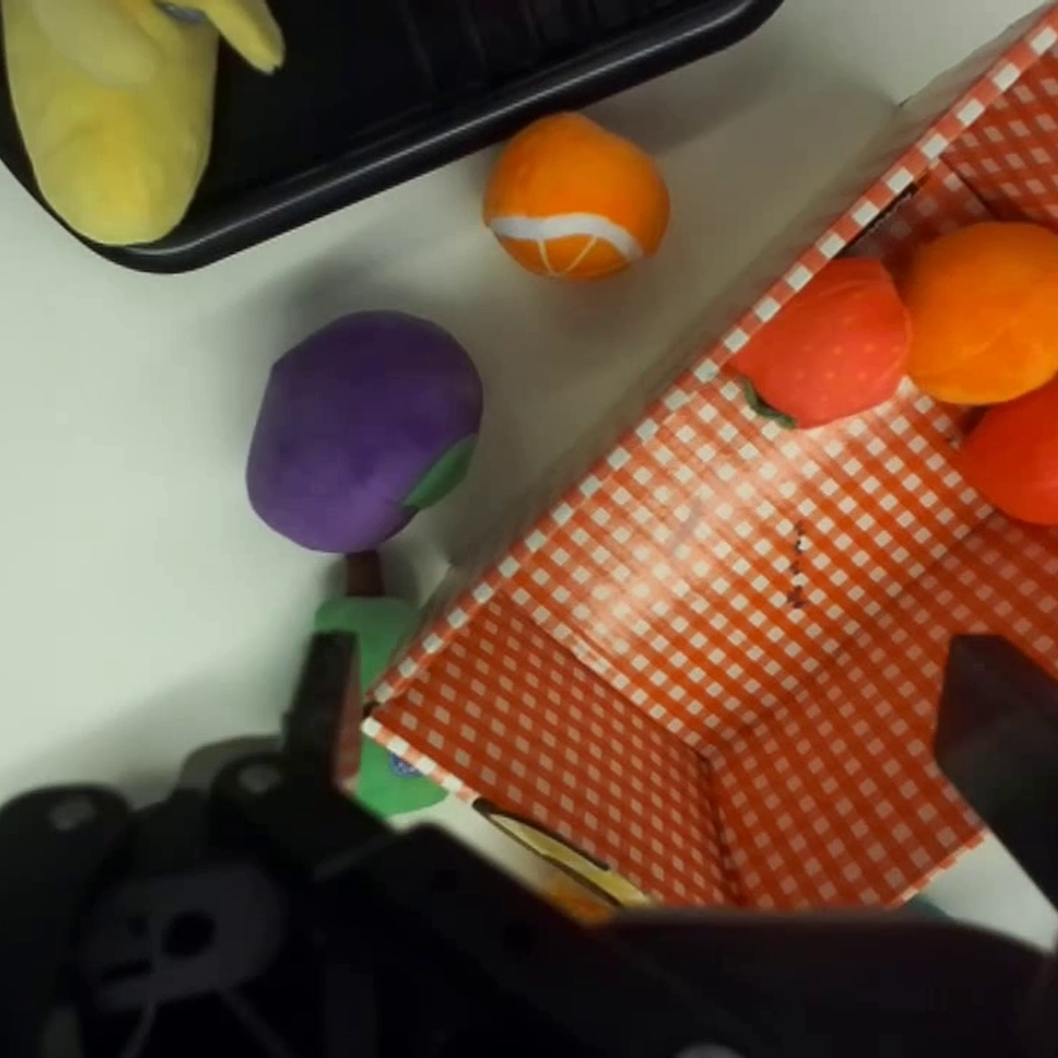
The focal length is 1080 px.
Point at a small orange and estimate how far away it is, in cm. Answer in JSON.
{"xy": [572, 193], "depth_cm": 30.7}
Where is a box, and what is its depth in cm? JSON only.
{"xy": [663, 681], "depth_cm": 41.5}
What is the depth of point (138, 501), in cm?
39.7
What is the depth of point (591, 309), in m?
0.372
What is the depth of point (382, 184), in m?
0.332
